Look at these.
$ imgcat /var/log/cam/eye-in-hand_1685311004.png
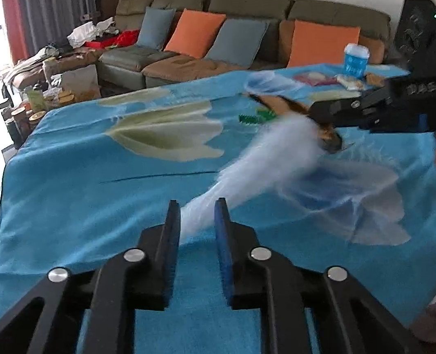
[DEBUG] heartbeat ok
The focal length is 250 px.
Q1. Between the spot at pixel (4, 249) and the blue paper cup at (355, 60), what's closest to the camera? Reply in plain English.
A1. Looking at the spot at pixel (4, 249) and the blue paper cup at (355, 60), what sits nearer the lens is the spot at pixel (4, 249).

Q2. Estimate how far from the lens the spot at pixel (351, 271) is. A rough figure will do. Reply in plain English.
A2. Looking through the camera, the spot at pixel (351, 271) is about 6in away.

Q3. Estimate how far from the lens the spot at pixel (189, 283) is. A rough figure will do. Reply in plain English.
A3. The spot at pixel (189, 283) has a depth from the camera of 6in.

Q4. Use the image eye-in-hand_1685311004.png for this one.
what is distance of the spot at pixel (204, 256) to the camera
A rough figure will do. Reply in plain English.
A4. Relative to the camera, the spot at pixel (204, 256) sits at a depth of 6in.

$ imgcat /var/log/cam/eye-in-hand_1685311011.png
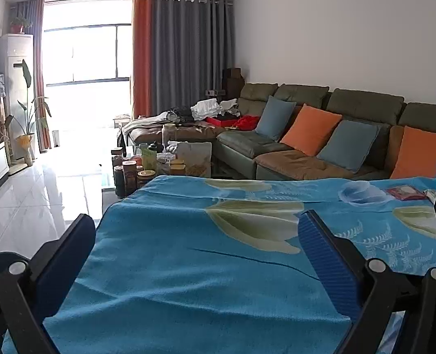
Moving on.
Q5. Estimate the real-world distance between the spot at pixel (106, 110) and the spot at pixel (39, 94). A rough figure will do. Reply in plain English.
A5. Straight-line distance, the spot at pixel (106, 110) to the spot at pixel (39, 94): 45in.

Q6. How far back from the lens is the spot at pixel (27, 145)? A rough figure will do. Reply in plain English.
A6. The spot at pixel (27, 145) has a depth from the camera of 94in.

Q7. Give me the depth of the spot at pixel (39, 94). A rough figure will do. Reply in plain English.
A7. The camera sees the spot at pixel (39, 94) at a depth of 104in.

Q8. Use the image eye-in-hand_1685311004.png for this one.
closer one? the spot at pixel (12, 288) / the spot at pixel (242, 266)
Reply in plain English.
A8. Between the spot at pixel (12, 288) and the spot at pixel (242, 266), the one that comes first in depth is the spot at pixel (242, 266).

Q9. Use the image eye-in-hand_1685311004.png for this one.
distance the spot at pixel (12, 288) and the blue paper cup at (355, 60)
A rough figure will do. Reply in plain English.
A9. Taking depth into account, the spot at pixel (12, 288) and the blue paper cup at (355, 60) are 25in apart.

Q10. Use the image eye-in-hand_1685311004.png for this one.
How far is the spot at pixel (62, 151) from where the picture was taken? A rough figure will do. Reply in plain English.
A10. The distance between the lens and the spot at pixel (62, 151) is 9in.

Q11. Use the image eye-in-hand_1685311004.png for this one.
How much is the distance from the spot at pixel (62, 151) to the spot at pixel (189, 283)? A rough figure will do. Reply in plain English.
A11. Straight-line distance, the spot at pixel (62, 151) to the spot at pixel (189, 283): 8in.

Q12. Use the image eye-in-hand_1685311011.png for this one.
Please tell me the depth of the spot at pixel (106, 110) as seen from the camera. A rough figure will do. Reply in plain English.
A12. The spot at pixel (106, 110) sits 139in from the camera.

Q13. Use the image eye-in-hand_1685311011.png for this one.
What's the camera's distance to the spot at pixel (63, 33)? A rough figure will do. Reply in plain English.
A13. Relative to the camera, the spot at pixel (63, 33) sits at a depth of 108in.

